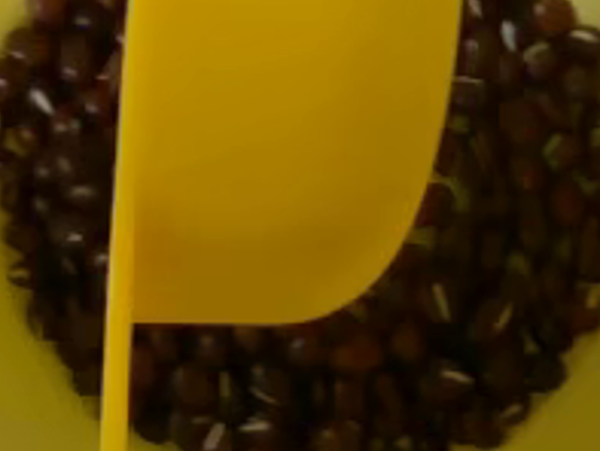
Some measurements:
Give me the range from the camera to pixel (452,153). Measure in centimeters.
Along the camera's viewing axis, pixel (452,153) is 15.8 centimeters out.
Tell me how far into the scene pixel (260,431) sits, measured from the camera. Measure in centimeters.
Pixel (260,431) appears at a camera distance of 15.0 centimeters.
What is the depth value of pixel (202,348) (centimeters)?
Pixel (202,348) is at a depth of 15.3 centimeters.
